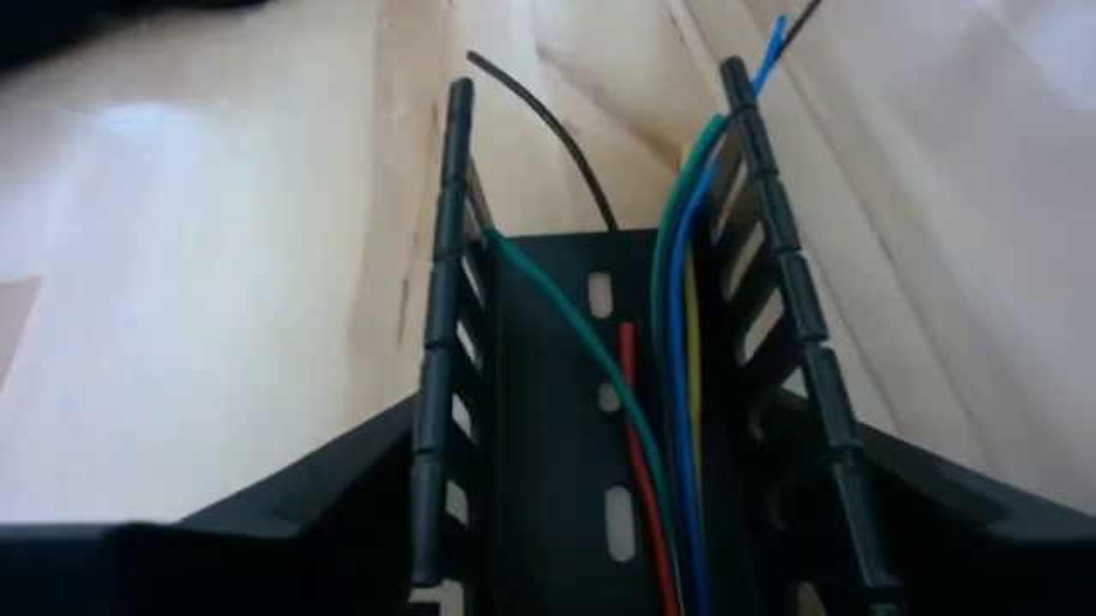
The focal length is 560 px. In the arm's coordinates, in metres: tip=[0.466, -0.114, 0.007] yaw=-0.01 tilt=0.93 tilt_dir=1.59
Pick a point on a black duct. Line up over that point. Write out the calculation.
Black duct: pixel (610, 426)
Where the gripper would land: (604, 409)
Error right in the image ≈ 0.001 m
Error up in the image ≈ -0.004 m
Image right, in the arm's axes = (cos(yaw), sin(yaw)) = (cos(-0.01), sin(-0.01)) = (1.000, -0.010)
Image up, in the arm's axes = (-sin(yaw), cos(yaw)) = (0.010, 1.000)
Move = error right · image right + error up · image up = 0.001 · (1.000, -0.010) + (-0.004) · (0.010, 1.000) = (0.001, -0.004) m
New position = tip + move = (0.466, -0.114) + (0.001, -0.004) = (0.467, -0.118) m
Distance to move = √(0.001² + (-0.004)²) = 0.004 m
Lined up before the move (within 0.02 m)? 0.004 < 0.02, so yes
